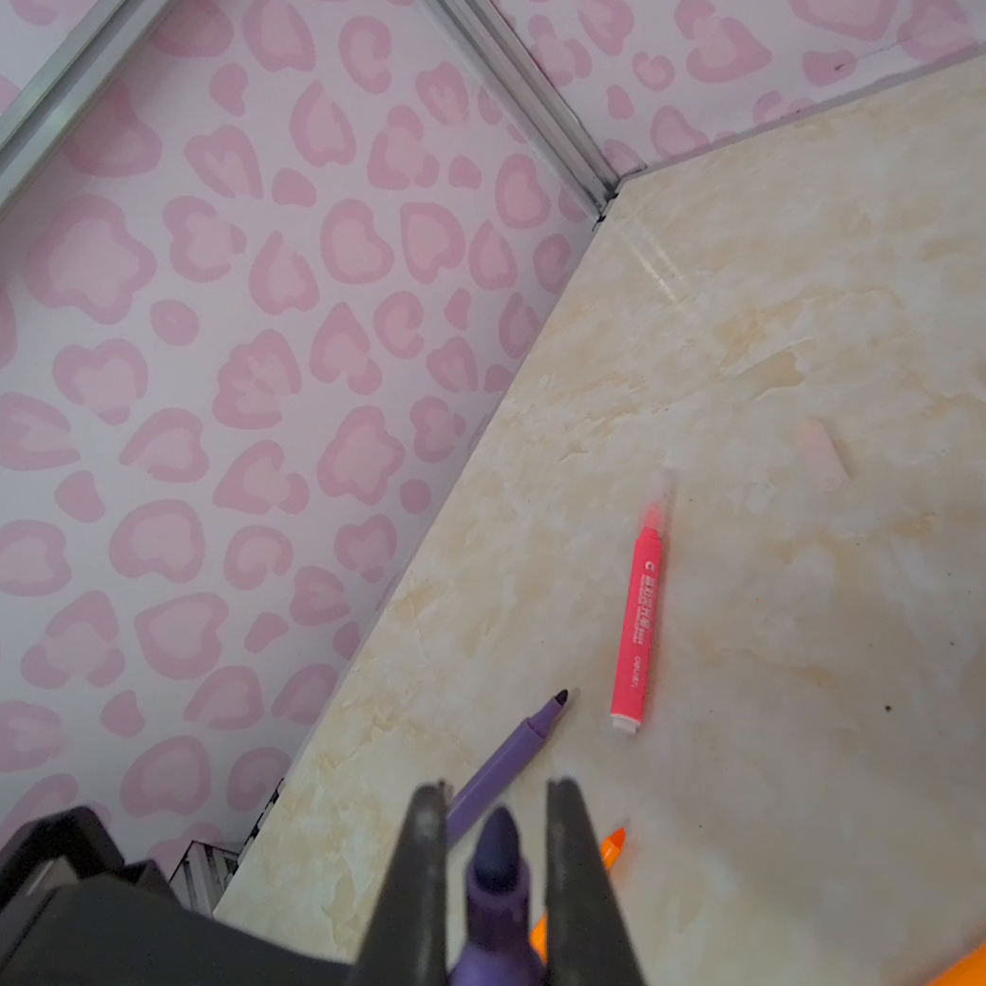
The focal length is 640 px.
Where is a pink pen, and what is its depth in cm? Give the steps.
Position in the image: (648, 554)
Endpoints: (624, 730), (660, 469)
Apparent size = √((660 - 624)² + (730 - 469)²) = 263 px
True size ≈ 14.8 cm
Distance = focal length × true size / apparent size = 640 × 14.8 / 263 = 36.0 cm
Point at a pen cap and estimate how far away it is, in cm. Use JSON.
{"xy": [660, 486], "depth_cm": 38.9}
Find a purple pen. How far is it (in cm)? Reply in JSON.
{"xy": [527, 739], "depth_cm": 34.8}
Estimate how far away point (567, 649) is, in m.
0.38
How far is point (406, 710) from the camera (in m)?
0.45
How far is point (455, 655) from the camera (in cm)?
44.5
